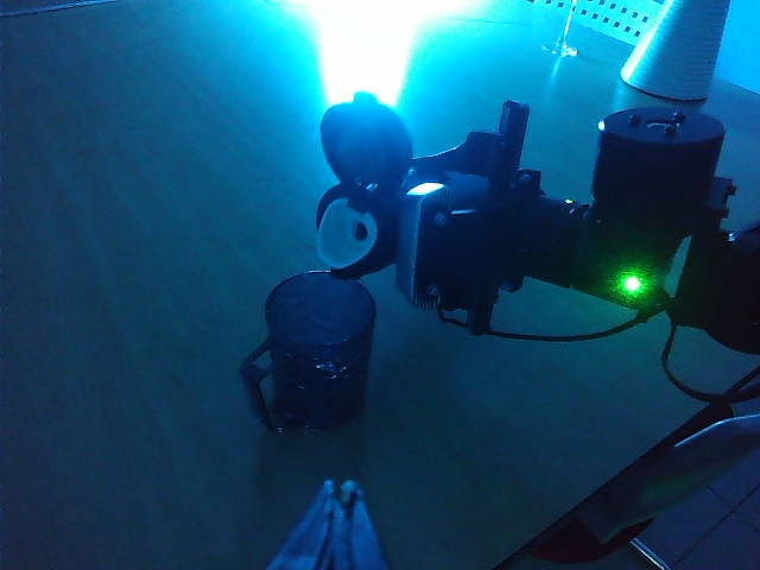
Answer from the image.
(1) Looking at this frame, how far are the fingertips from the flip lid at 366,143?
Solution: 10.2 in
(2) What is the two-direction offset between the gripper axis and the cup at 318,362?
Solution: 1.6 in left and 5.6 in down
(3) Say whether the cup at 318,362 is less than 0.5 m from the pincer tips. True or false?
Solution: true
